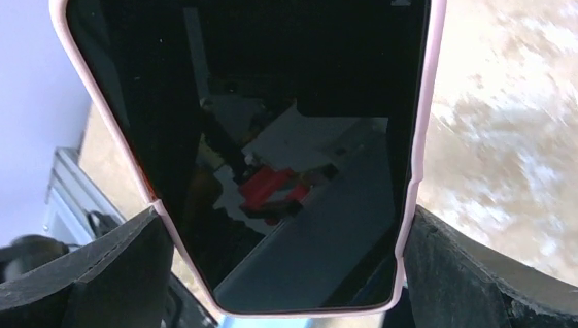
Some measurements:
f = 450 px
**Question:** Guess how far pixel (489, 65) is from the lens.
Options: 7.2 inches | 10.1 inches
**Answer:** 10.1 inches

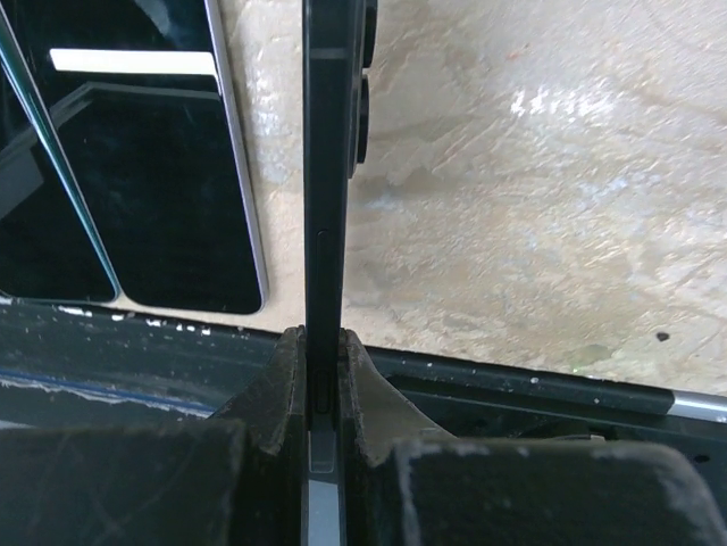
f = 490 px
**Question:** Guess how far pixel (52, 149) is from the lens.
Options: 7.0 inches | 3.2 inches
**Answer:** 7.0 inches

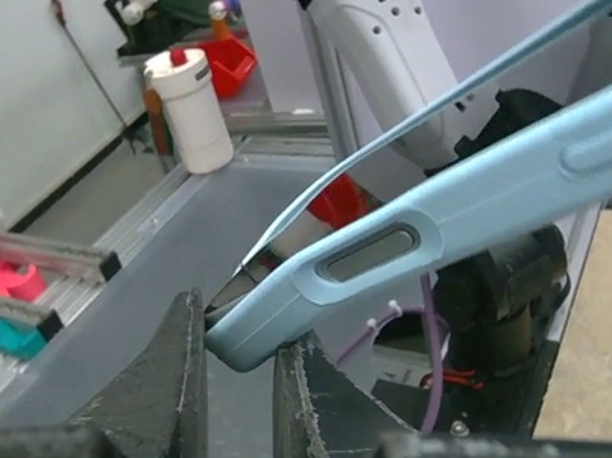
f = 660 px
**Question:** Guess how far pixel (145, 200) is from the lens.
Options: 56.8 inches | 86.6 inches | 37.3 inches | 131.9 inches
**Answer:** 37.3 inches

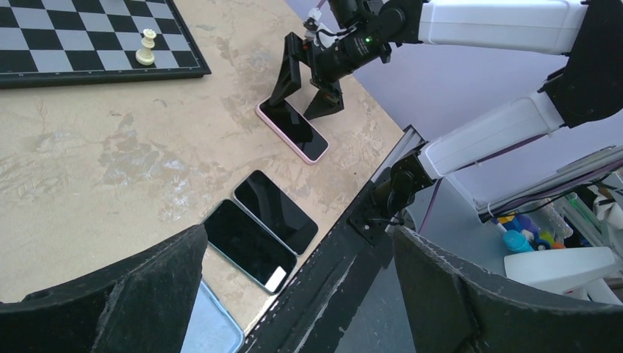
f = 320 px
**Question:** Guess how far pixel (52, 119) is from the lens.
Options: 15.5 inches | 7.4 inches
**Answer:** 15.5 inches

